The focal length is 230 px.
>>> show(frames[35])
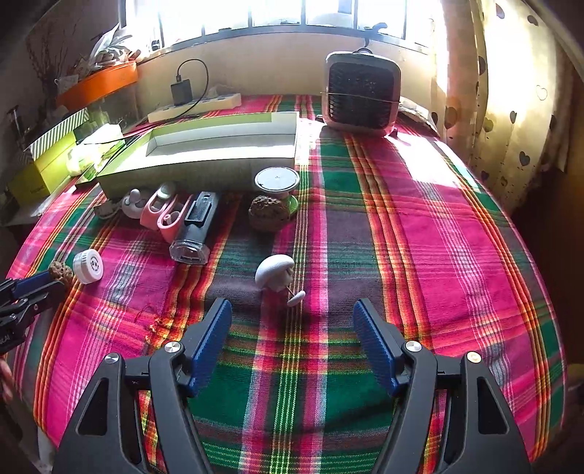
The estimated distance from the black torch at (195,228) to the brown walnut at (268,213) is 5.3 cm.
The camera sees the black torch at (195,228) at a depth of 14.8 cm.
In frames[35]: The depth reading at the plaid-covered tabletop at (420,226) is 17.5 cm.
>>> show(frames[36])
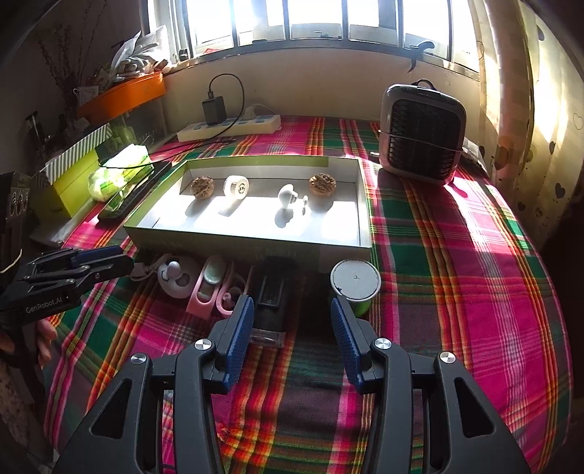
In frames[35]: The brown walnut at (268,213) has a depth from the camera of 15.5 cm.
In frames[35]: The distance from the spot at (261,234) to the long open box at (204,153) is 17.3 cm.
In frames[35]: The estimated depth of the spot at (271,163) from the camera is 18.1 cm.
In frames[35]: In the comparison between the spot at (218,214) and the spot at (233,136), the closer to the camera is the spot at (218,214).
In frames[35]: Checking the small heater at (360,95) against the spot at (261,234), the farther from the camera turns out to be the small heater at (360,95).
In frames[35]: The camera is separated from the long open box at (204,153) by 26.5 cm.
